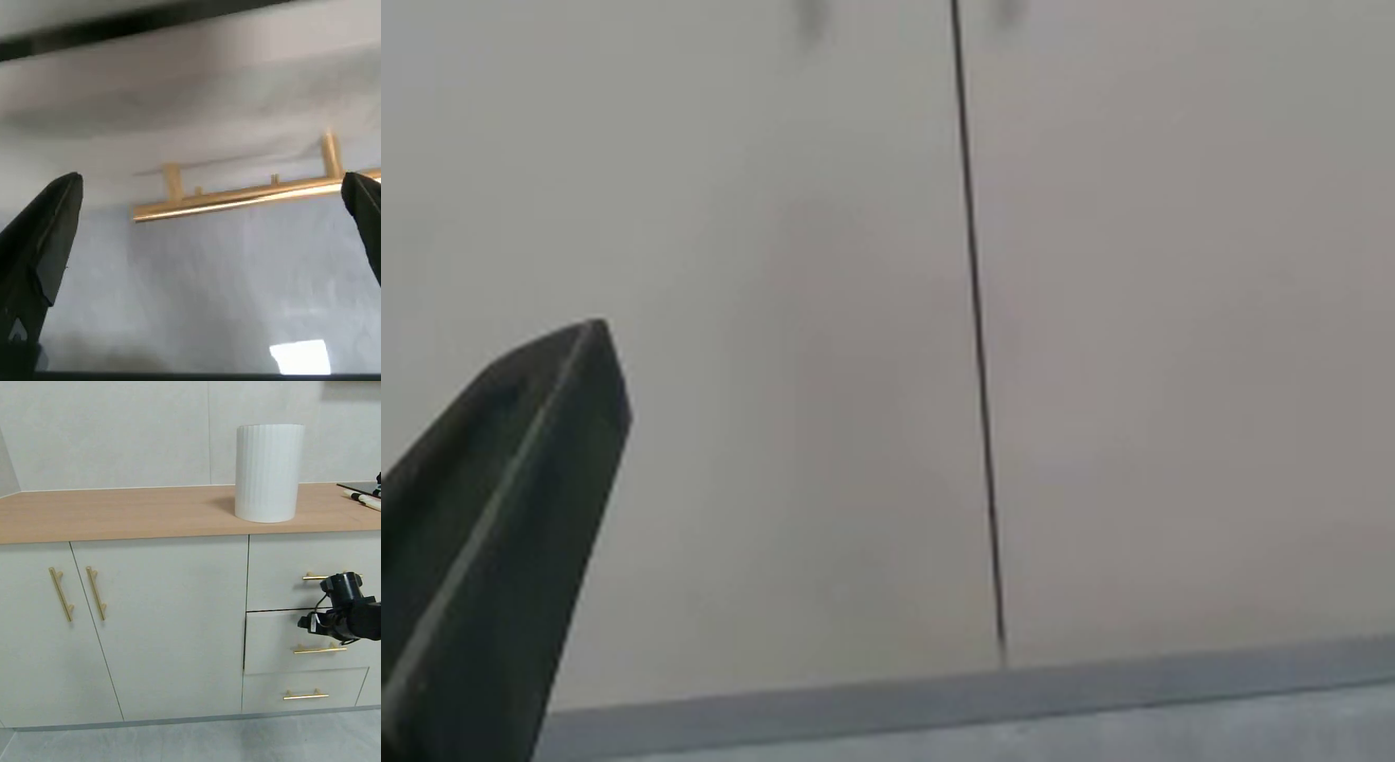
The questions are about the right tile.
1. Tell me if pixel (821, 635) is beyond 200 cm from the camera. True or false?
false
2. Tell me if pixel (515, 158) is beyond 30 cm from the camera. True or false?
true
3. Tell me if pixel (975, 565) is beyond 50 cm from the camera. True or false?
true
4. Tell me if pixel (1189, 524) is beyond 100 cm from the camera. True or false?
false
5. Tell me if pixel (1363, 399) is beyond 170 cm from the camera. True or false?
false
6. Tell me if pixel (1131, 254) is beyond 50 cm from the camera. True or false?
true
